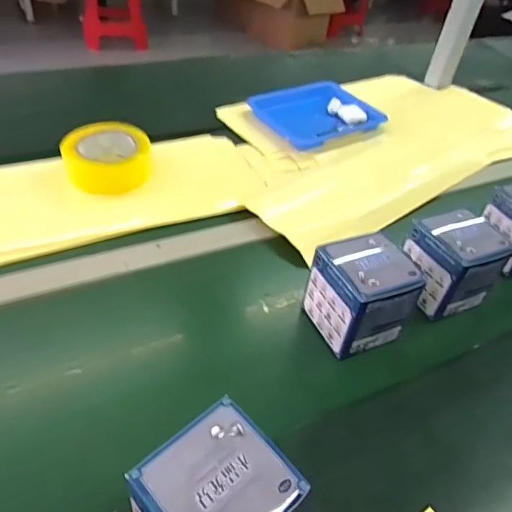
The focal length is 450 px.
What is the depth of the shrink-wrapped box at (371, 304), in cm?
46.3
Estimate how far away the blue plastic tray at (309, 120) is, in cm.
84.5
